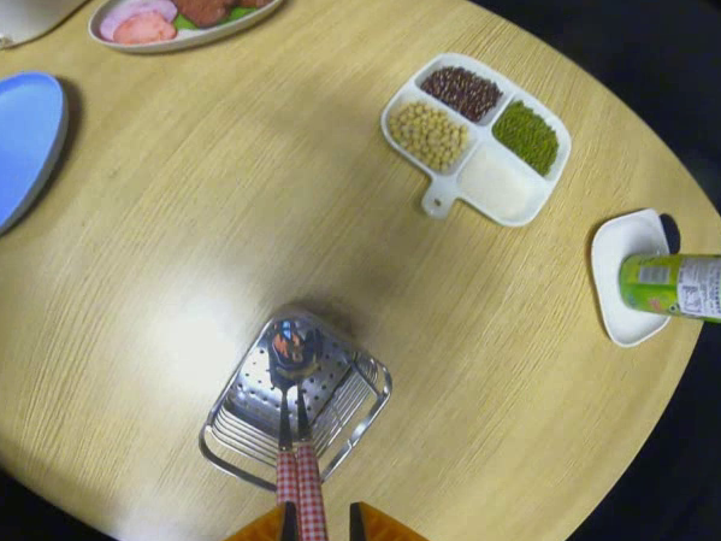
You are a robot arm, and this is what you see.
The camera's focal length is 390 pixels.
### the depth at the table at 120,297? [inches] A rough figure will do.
Approximately 10 in

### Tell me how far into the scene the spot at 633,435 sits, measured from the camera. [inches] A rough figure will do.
Approximately 12 in

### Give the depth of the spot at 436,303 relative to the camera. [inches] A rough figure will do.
Approximately 12 in

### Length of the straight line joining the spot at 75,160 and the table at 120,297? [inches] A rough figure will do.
Approximately 6 in

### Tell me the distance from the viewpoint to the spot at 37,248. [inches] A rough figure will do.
Approximately 10 in

